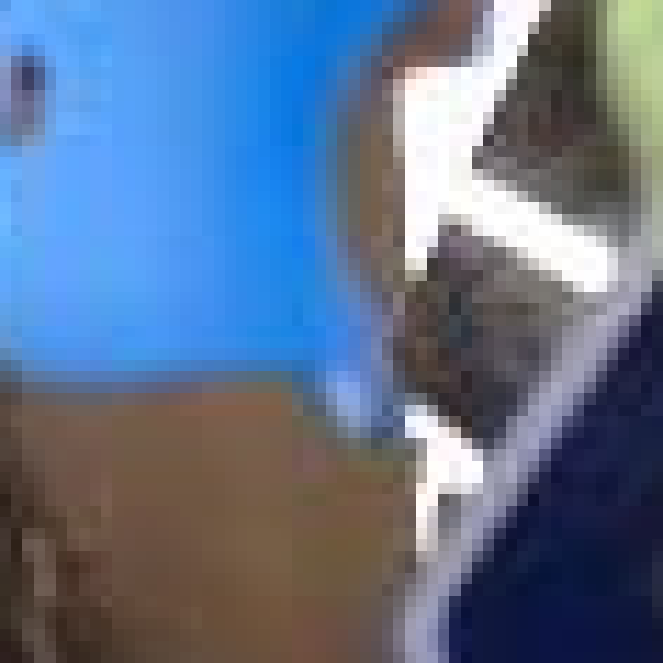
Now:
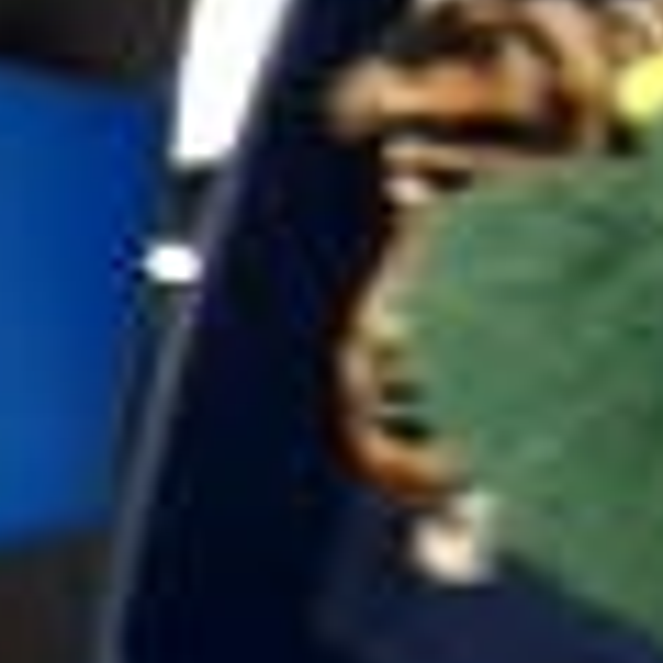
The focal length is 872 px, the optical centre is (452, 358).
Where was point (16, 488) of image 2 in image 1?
[161, 324]
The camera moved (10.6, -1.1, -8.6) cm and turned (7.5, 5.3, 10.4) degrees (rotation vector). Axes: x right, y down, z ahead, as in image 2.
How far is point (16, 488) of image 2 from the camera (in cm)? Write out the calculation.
Same point in image 1: (161, 324)
Lens distortion: too large to triangulate
Depth ≈ 72.8 cm
